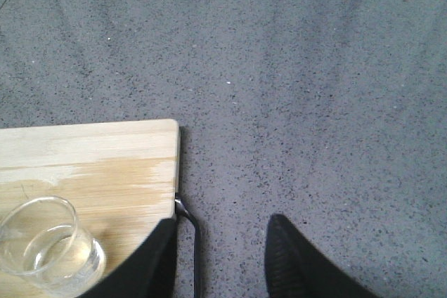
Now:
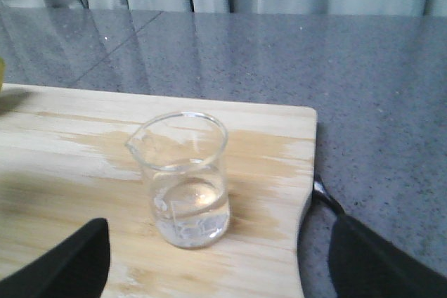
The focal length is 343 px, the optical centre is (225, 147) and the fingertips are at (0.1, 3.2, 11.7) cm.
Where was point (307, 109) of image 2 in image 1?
[170, 121]
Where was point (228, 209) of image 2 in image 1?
[103, 252]
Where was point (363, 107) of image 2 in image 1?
[221, 102]
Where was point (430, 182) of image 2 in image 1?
[267, 174]
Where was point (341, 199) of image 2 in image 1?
[201, 207]
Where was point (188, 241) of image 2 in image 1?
[77, 291]
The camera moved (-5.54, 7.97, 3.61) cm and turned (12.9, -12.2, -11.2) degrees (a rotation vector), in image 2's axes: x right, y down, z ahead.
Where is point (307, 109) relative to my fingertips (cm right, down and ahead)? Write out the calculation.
Match in image 1: (170, 121)
Lens distortion: small
With the camera's turn undone = (170, 121) rotated by (-12.9, 12.2, 11.2) degrees = (242, 195)
Parallax in y = 195 - 109 = 86 px
Pixels from centre = 195 - 147 = 48 px
Depth = (focal length × move down - pixels from centre × move ahead) / parallax = (343 × 7.97 - 48 × 3.61) / 86 = (2733.71 - 173.28) / 86 = 2560.43 / 86 = 29.8 cm
Right of the camera = (x - centre x) × depth / focal length = (307 - 225) × 29.8 / 343 = 7.1 cm
Down from the camera = (y - centre y) × depth / focal length = (109 - 147) × 29.8 / 343 = -3.3 cm
From the fingertips = (right, down, depth) - fingertips = (7.1, -3.3, 29.8) - (0.1, 3.2, 11.7) = (7.0, -6.5, 18.1) cm
Is that point where the fingertips would close? no
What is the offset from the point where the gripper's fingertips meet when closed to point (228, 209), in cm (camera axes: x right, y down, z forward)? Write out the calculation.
Match in image 1: (103, 252)
Lens distortion: small
With the camera's turn undone = (103, 252) rotated by (-12.9, 12.2, 11.2) degrees = (147, 314)
Parallax in y = 314 - 209 = 105 px
Pixels from centre = 314 - 147 = 167 px
Depth = (focal length × move down - pixels from centre × move ahead) / parallax = (343 × 7.97 - 167 × 3.61) / 105 = (2733.71 - 602.87) / 105 = 2130.84 / 105 = 20.3 cm
Right of the camera = (x - centre x) × depth / focal length = (228 - 225) × 20.3 / 343 = 0.2 cm
Down from the camera = (y - centre y) × depth / focal length = (209 - 147) × 20.3 / 343 = 3.7 cm
From the fingertips = (right, down, depth) - fingertips = (0.2, 3.7, 20.3) - (0.1, 3.2, 11.7) = (0.1, 0.5, 8.6) cm
Is that point where the fingertips would close? no
